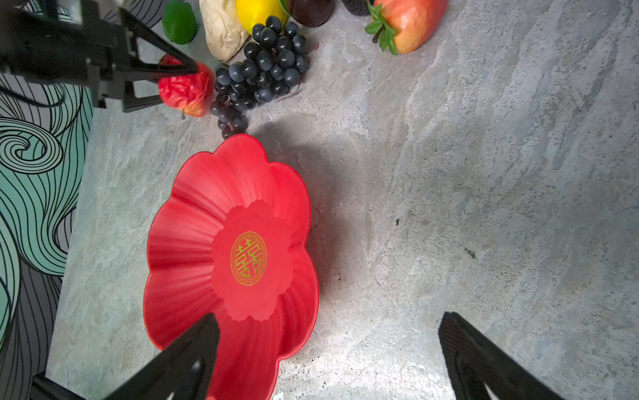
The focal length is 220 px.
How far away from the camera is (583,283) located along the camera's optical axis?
148mm

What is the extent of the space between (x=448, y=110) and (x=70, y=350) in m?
0.734

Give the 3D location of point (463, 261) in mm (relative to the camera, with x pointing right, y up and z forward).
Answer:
(110, -47, 179)

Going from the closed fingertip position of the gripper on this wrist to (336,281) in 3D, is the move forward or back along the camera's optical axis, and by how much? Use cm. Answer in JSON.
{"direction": "forward", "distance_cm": 12.7}

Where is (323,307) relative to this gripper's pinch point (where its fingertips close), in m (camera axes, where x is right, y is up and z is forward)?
(-0.003, -0.051, 0.128)

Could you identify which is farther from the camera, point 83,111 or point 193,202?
point 83,111

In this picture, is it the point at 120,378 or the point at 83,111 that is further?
the point at 83,111

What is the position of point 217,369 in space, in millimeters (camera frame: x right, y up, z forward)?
(-107, -159, 223)

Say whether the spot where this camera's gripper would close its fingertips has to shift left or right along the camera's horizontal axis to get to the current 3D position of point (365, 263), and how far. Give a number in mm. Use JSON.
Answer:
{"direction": "right", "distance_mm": 38}

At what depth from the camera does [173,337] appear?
9.93 inches

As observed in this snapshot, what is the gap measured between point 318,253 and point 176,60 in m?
0.294

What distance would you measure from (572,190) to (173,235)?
40.7cm

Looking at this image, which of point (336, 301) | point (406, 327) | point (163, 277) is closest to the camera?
point (406, 327)

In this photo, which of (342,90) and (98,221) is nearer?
(342,90)

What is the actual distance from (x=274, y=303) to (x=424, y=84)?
10.25 inches

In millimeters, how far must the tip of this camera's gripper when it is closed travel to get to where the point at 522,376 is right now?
64

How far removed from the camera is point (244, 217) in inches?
11.44

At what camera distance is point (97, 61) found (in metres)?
0.233

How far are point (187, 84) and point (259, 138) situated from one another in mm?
114

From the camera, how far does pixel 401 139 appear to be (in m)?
0.218

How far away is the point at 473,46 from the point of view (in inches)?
8.00

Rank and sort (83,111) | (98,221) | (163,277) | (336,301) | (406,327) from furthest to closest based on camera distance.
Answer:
(83,111), (98,221), (163,277), (336,301), (406,327)

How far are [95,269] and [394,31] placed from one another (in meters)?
0.635

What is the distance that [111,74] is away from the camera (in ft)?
0.810

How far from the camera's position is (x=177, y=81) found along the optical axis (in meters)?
0.290

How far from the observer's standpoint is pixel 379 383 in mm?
190

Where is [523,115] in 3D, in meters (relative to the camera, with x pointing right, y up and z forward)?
(0.157, 0.061, 0.178)
